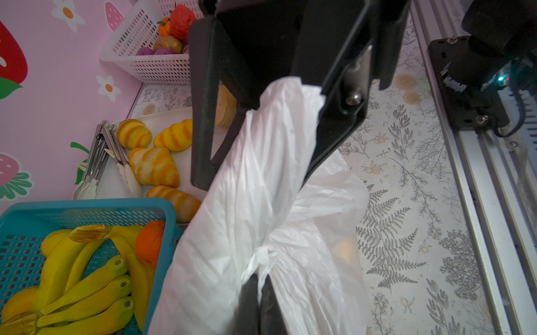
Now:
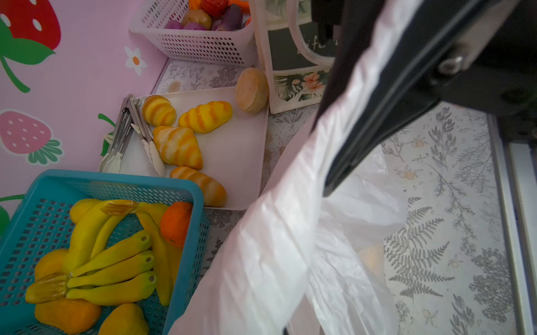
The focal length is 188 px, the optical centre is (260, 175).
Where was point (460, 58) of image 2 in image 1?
moved
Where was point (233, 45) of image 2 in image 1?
hidden
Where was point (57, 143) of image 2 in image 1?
[26, 176]
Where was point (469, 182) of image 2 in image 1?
[428, 170]
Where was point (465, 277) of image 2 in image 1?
[436, 261]
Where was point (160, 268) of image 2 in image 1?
[138, 292]
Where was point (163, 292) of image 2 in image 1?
[141, 317]
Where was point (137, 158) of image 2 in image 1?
[113, 182]
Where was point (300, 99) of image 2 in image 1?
hidden
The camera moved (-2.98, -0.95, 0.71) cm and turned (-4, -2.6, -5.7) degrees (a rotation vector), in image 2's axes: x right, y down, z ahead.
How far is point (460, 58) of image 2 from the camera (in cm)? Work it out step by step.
Same point in image 1: it moved, so can't triangulate
Estimated depth ≈ 6.7 cm
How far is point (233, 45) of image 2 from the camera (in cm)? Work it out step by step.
Same point in image 1: hidden, so can't triangulate
Estimated depth ≈ 39.6 cm
